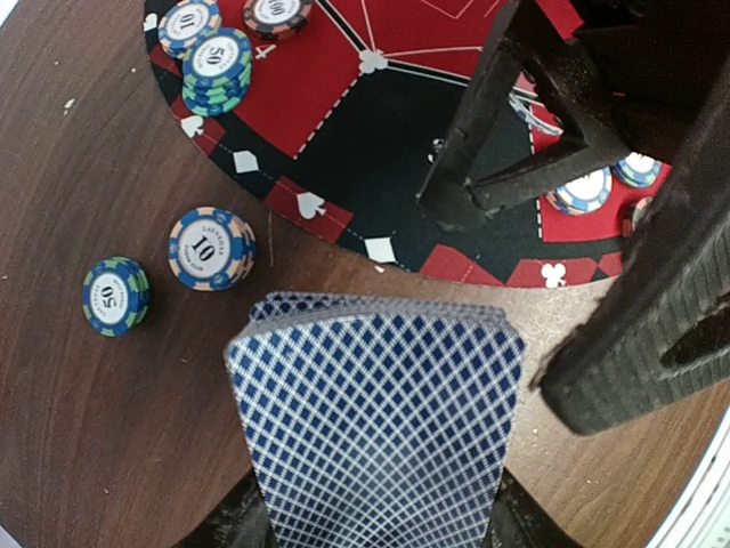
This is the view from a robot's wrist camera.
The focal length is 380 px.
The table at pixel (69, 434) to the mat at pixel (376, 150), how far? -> 26.4 centimetres
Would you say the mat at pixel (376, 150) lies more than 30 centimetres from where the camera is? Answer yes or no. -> no
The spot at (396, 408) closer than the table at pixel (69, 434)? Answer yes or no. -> yes
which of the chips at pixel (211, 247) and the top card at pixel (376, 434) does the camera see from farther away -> the chips
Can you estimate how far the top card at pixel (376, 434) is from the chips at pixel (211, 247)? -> 13.4 centimetres
